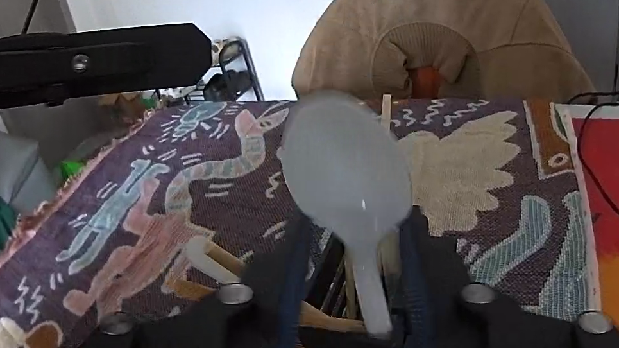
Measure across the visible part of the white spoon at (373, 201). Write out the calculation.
Physical size ~ 2.8 cm
Edges: (327, 228), (410, 181)
Apparent size = sqrt((410 - 327)**2 + (228 - 181)**2) = 95 px
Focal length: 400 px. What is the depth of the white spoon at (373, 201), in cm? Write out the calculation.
Distance from the camera = focal length * physical size / apparent size = 400 * 2.8 / 95 = 11.8 cm
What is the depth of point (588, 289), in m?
0.237
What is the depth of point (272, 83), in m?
2.200
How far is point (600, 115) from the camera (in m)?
0.438
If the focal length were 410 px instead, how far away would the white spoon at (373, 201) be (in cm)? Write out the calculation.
Distance from the camera = focal length * physical size / apparent size = 410 * 2.8 / 95 = 12.1 cm
